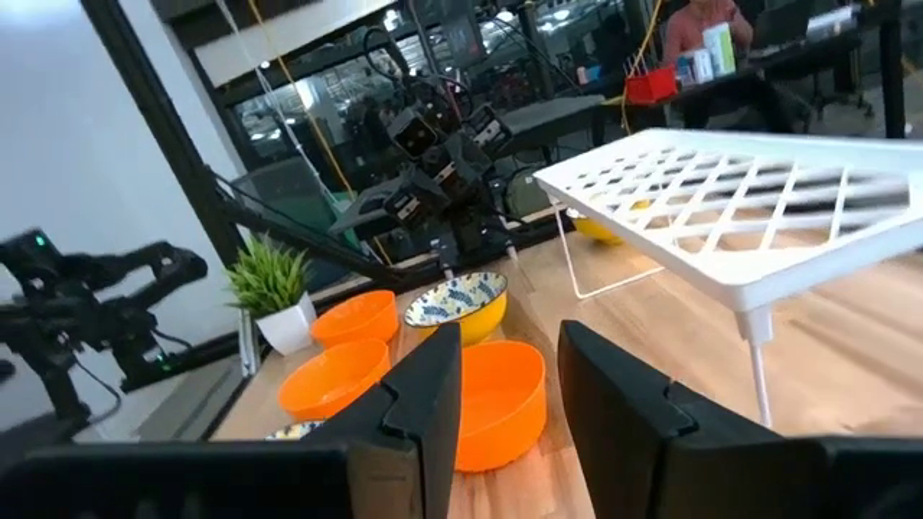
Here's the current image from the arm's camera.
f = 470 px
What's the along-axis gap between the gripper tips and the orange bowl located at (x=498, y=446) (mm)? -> 167 millimetres
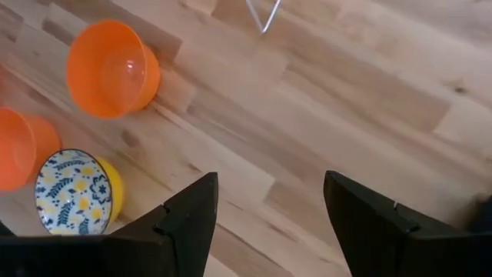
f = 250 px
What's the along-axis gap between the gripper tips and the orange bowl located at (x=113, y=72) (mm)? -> 262 millimetres
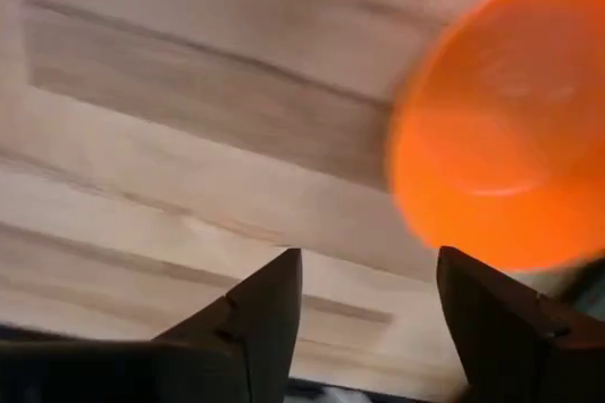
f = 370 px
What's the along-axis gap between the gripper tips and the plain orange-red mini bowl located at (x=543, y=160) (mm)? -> 83 millimetres
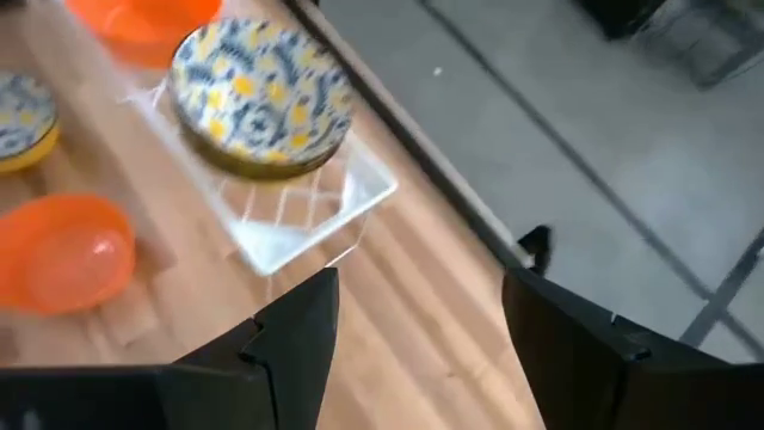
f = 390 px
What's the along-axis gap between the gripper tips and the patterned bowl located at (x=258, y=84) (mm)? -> 221 millimetres
